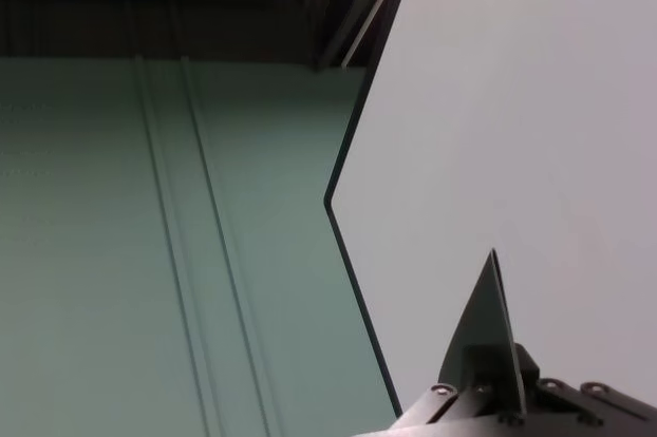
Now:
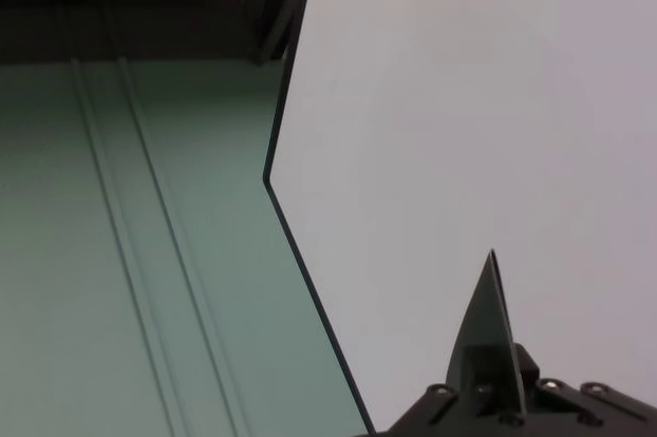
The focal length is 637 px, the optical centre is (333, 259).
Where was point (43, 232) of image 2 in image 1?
[98, 228]
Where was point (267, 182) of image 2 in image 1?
[328, 203]
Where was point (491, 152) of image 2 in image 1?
[588, 219]
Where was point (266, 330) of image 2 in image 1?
[309, 342]
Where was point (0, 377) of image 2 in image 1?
[47, 369]
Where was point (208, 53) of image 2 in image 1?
[269, 57]
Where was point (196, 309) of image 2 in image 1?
[241, 316]
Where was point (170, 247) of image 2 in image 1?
[219, 251]
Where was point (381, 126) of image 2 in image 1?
[461, 171]
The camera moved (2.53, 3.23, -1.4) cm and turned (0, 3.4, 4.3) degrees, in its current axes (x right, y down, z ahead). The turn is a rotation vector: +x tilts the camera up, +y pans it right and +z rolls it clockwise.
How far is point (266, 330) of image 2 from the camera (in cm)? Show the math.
Same point in image 1: (309, 342)
Lens distortion: small
Corrected for the turn = (309, 342) rotated by (0, -3.4, -4.3) degrees = (277, 345)
Shift in y = 345 - 330 = 15 px
Pixels from centre = 345 - 259 = 86 px
Depth = (focal length * move down - pixels from centre * move ahead) / shift = (637 * 3.23 - 86 * (-1.4)) / 15 = (2057.51 - (-120.4)) / 15 = 2177.91 / 15 = 145.2 cm
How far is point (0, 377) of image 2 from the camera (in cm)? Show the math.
Same point in image 1: (47, 369)
Lens distortion: small
Corrected for the turn = (47, 369) rotated by (0, -3.4, -4.3) degrees = (10, 395)
Shift in y = 395 - 377 = 18 px
Pixels from centre = 395 - 259 = 136 px
Depth = (focal length * move down - pixels from centre * move ahead) / shift = (637 * 3.23 - 136 * (-1.4)) / 18 = (2057.51 - (-190.4)) / 18 = 2247.91 / 18 = 124.9 cm
